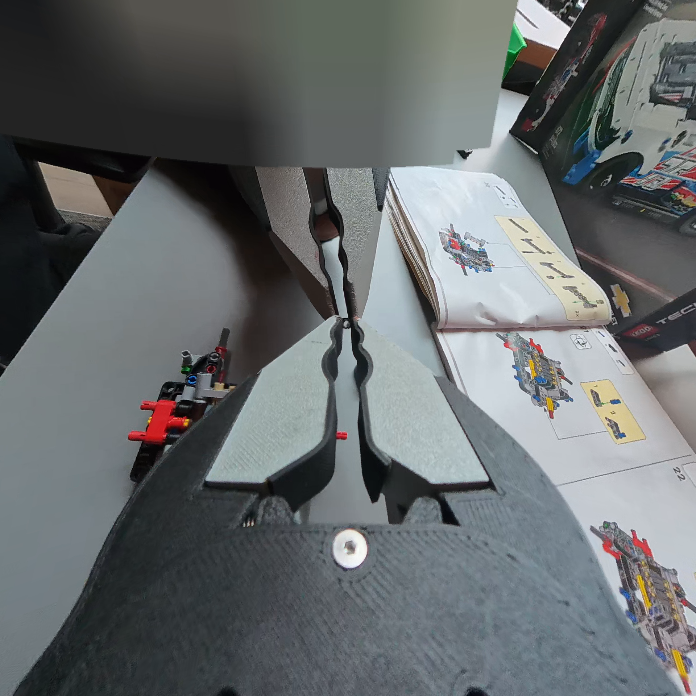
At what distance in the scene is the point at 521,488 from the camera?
64 millimetres

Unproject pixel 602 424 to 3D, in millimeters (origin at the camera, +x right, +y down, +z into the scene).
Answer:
(203, 61, 233)

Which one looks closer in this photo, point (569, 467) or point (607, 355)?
point (569, 467)

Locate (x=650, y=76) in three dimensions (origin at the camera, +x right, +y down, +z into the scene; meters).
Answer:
(0.332, -0.298, 0.320)

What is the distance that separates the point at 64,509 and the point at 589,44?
2.382 feet

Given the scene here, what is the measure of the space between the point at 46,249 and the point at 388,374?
44.0cm

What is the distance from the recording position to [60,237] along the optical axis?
35.0cm

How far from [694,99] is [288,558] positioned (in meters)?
0.482

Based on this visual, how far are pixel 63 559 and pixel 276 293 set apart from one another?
0.193 m

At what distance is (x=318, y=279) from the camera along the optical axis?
151 millimetres

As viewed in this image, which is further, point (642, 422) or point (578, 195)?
point (578, 195)

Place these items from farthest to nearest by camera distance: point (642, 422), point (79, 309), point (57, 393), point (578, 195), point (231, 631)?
point (578, 195) > point (642, 422) > point (79, 309) > point (57, 393) > point (231, 631)

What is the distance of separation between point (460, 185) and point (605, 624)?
17.27 inches

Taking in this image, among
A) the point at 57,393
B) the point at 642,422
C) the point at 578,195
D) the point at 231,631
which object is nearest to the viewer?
the point at 231,631

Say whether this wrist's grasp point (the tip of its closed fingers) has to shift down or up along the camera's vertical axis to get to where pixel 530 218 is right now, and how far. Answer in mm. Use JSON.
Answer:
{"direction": "up", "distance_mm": 153}

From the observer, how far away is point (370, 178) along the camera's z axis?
0.514ft

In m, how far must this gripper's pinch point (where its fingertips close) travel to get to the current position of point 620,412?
0.254

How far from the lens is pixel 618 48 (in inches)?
14.59

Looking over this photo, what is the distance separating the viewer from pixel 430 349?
0.243m

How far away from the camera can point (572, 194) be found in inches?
15.46

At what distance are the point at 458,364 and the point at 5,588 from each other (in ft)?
0.916

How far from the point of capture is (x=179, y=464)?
2.65 inches

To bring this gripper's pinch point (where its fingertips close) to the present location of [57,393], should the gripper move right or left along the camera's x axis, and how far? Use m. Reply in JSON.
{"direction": "left", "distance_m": 0.171}

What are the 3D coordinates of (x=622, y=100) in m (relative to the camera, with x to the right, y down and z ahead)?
(0.329, -0.296, 0.350)

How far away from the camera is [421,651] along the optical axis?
0.129 feet

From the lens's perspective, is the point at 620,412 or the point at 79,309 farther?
the point at 620,412

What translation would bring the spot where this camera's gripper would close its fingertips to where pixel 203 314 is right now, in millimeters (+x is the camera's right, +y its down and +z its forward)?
(-107, -11, 64)
